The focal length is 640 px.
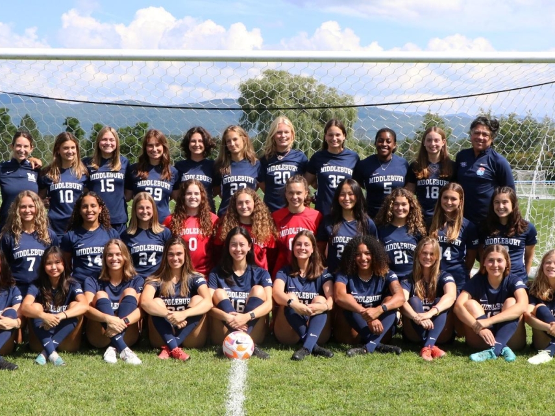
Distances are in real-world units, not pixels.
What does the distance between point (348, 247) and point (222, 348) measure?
111 centimetres

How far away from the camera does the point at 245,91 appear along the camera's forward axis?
689 centimetres

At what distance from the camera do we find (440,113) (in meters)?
7.18

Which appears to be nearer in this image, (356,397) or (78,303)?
(356,397)

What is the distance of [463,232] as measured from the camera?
15.7 feet

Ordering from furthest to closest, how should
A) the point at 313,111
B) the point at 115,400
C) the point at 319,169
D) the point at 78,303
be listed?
the point at 313,111
the point at 319,169
the point at 78,303
the point at 115,400

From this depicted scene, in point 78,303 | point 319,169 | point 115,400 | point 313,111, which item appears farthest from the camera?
point 313,111

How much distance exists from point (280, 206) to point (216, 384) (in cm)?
187

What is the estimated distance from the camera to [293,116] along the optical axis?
7.18 metres

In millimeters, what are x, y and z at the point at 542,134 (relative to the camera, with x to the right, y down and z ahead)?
(3164, -883, 7829)

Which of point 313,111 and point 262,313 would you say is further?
point 313,111

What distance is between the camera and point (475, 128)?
5110 millimetres

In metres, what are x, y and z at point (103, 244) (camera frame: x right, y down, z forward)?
(-1.24, 0.26, 4.52)

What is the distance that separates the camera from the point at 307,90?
271 inches

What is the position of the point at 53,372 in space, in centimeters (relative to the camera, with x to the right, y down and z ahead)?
(-135, 99, 382)

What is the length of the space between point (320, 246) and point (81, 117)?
373 centimetres

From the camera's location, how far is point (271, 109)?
23.2ft

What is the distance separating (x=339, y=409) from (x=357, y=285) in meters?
1.38

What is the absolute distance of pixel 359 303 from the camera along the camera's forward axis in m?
4.50

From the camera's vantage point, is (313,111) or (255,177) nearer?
(255,177)

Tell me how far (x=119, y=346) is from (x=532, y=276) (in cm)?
526

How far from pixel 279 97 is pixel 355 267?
10.1 ft

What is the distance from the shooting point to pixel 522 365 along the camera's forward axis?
4.08 meters
